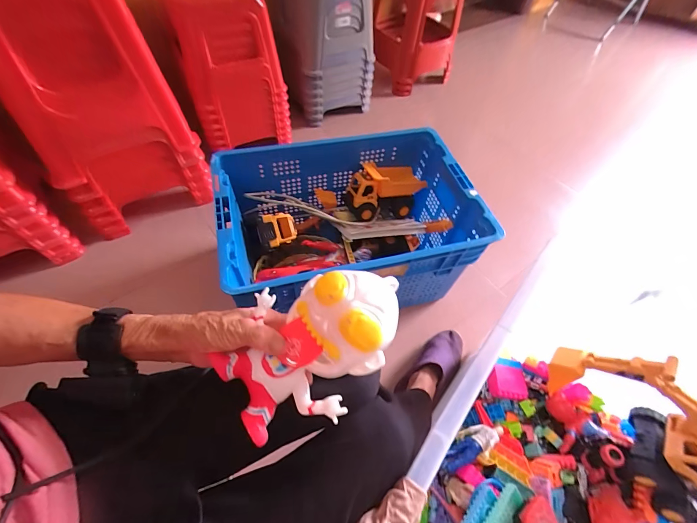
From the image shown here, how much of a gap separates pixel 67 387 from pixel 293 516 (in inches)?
10.12

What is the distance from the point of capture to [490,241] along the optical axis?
0.695m

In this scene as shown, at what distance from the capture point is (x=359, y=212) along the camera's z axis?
91.2 centimetres

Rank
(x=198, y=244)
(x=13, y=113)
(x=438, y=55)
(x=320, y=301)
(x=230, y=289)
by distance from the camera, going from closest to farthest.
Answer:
(x=320, y=301)
(x=230, y=289)
(x=13, y=113)
(x=198, y=244)
(x=438, y=55)

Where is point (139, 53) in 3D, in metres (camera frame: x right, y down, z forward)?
(-0.444, -0.442, 0.693)

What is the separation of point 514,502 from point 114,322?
66.3 centimetres

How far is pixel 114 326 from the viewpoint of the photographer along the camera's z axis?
0.314m

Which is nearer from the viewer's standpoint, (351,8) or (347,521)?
(347,521)

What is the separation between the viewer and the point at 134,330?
32.4 centimetres

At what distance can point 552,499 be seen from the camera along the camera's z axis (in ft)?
2.029

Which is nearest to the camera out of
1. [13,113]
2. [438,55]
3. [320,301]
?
[320,301]

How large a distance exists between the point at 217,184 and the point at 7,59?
1.401 feet

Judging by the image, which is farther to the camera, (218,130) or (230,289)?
(218,130)

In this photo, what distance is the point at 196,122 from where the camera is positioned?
1.031 metres

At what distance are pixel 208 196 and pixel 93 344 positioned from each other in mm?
794

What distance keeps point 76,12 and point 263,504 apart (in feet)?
2.860

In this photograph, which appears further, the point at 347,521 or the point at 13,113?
the point at 13,113

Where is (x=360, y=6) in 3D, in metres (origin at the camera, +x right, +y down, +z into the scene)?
(0.043, -0.887, 1.138)

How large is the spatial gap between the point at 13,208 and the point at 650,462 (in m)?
1.394

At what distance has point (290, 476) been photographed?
354 millimetres

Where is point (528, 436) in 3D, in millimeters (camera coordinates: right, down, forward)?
(397, 386, 720)

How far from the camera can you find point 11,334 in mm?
290

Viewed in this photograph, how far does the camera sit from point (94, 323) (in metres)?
0.307
